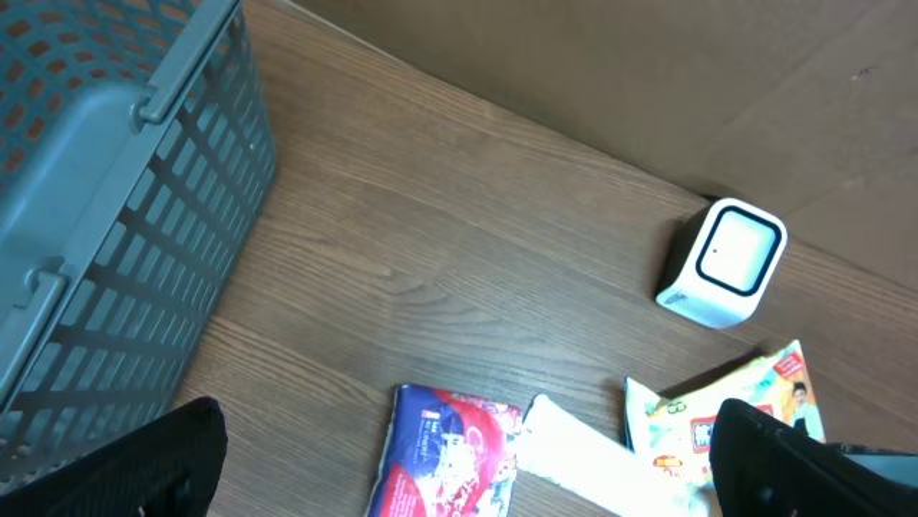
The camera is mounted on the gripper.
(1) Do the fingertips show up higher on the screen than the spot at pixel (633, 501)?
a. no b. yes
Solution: b
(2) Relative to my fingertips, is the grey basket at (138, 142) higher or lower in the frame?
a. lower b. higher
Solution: b
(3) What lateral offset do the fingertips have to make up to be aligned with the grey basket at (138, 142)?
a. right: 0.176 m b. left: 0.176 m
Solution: b
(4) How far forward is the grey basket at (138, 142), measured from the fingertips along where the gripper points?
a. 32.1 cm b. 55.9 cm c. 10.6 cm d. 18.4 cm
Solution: d
